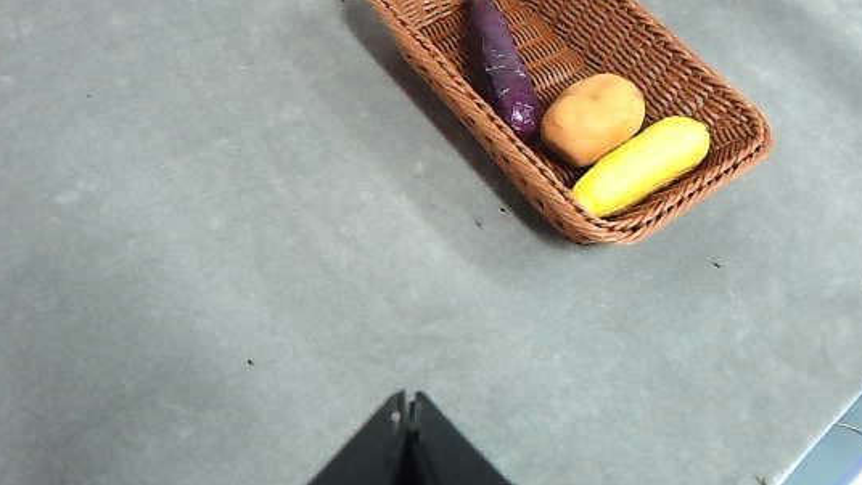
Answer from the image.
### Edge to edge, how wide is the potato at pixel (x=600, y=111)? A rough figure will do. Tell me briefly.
Roughly 8 cm.

